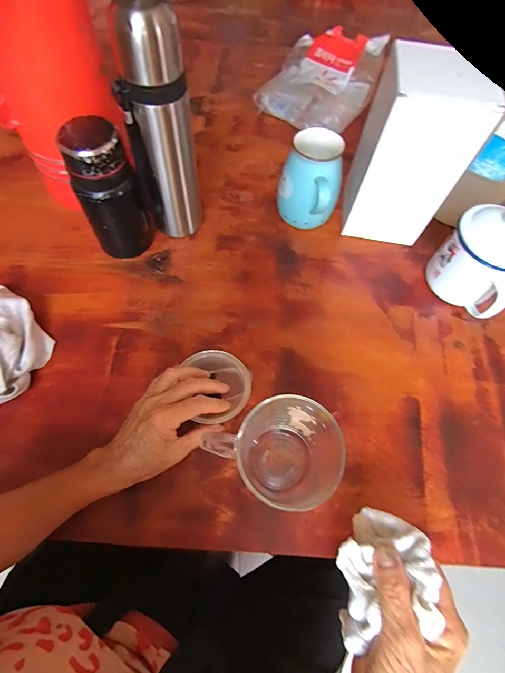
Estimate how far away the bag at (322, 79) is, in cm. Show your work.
Edges: (254, 94), (372, 93)
Physical size: about 21.5 cm
Apparent size = sqrt((372 - 254)^2 + (94 - 93)^2) = 118 px
Focal length: about 350 px
Depth = focal length * physical size / apparent size = 350 * 21.5 / 118 = 63.8 cm
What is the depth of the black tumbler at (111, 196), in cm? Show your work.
Edges: (78, 116), (133, 257)
Physical size: about 18.4 cm
Apparent size = sqrt((133 - 78)^2 + (257 - 116)^2) = 151 px
Depth = focal length * physical size / apparent size = 350 * 18.4 / 151 = 42.6 cm
